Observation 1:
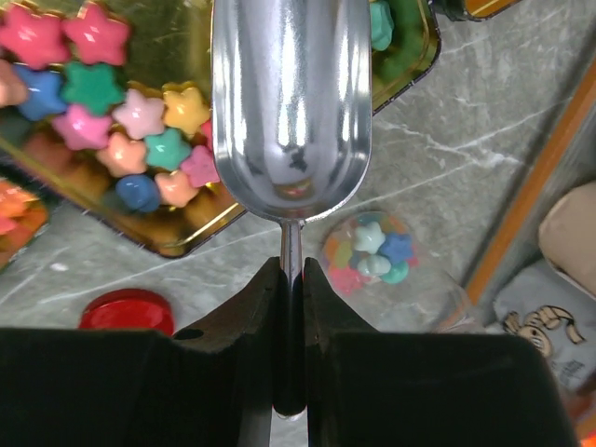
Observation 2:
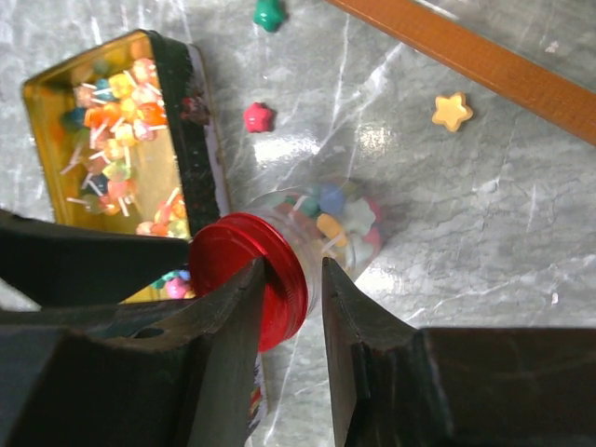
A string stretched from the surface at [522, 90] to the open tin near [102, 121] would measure 355 mm.
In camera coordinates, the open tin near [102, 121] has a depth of 356 mm.
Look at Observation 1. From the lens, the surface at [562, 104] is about 294 mm away.
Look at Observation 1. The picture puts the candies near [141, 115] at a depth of 174 mm.
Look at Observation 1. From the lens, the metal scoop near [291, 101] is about 123 mm away.
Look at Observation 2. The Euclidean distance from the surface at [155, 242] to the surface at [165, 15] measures 230 mm.
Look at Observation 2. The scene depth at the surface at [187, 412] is 63 mm.
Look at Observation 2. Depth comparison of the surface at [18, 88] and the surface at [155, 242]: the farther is the surface at [18, 88].
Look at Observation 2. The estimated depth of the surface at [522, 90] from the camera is 199 mm.
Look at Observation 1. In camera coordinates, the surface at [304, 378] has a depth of 110 mm.
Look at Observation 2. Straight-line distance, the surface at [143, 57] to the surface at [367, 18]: 202 mm.
